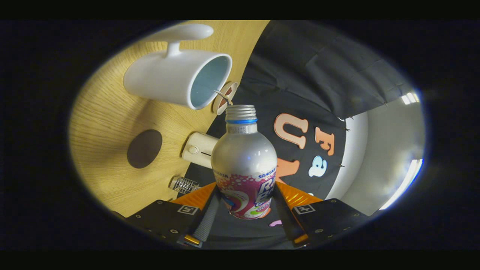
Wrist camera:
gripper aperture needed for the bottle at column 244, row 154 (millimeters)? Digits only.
60
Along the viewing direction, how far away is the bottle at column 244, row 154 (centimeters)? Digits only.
9.7
